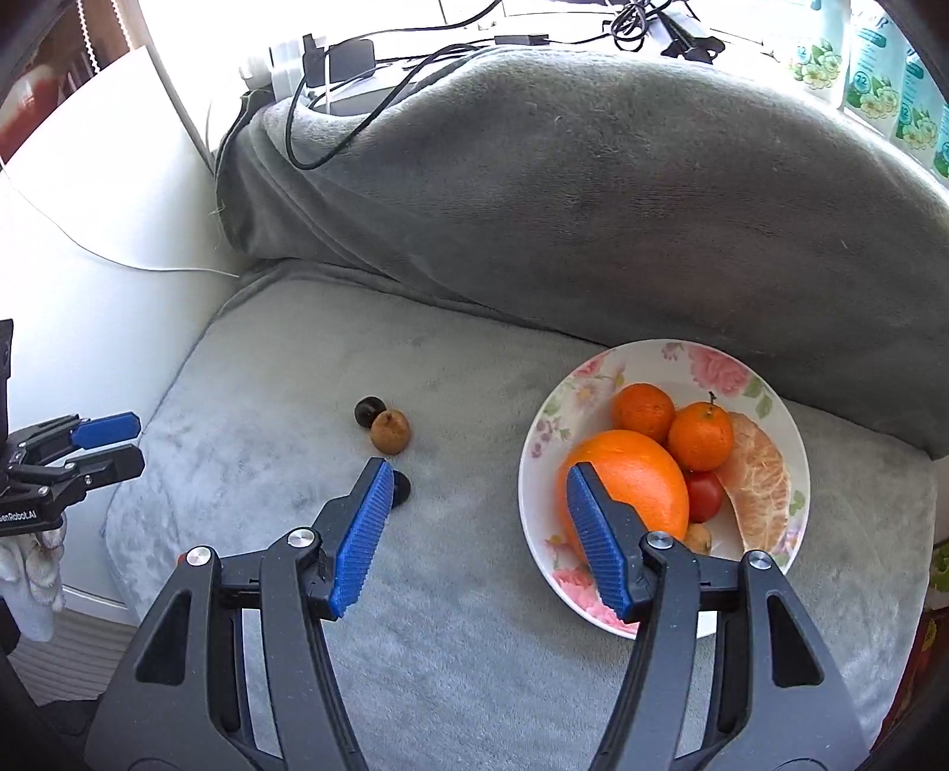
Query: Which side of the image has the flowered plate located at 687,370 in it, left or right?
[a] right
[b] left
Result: [a] right
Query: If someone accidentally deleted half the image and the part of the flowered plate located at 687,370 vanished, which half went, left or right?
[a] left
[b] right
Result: [b] right
